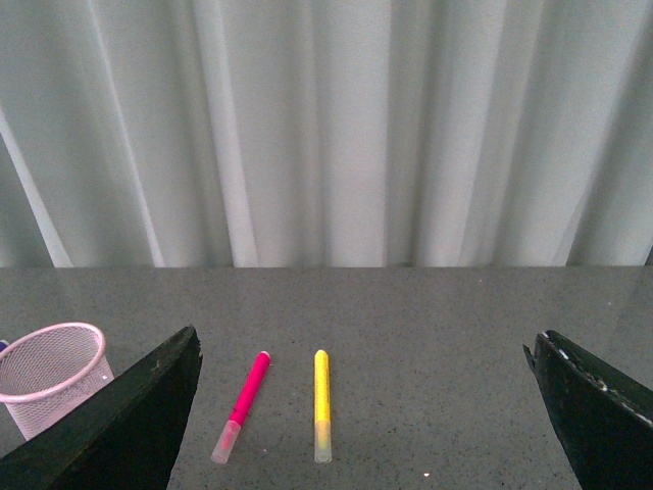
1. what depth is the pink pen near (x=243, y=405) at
403 millimeters
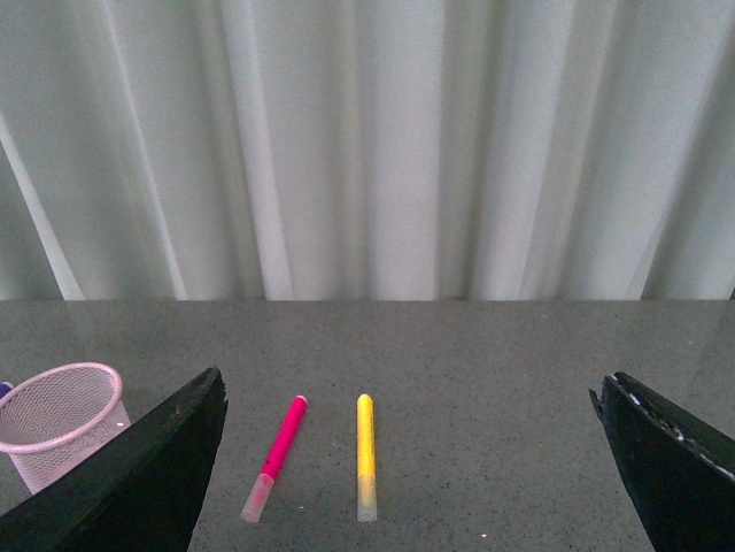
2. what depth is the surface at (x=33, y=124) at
534 millimeters
